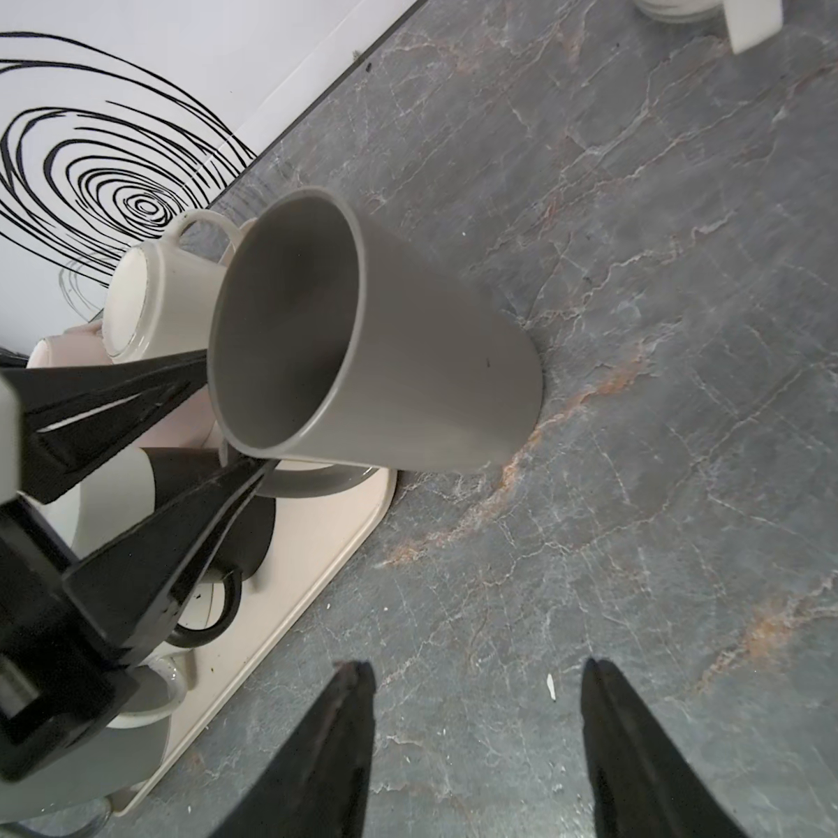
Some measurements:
I need to move sideways to line up with the cream mug at (148, 304), and the move is 19.5 centimetres left.
I need to move sideways to line up with the tall plain grey ceramic mug at (424, 364), and the move is 1.5 centimetres left.
I need to move sideways to line up with the shallow beige plastic tray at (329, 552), and the move is 8.4 centimetres left.
To bring the jaws onto the cream mug at (148, 304) vertically in the wrist view, the gripper should travel 1.6 centimetres up.
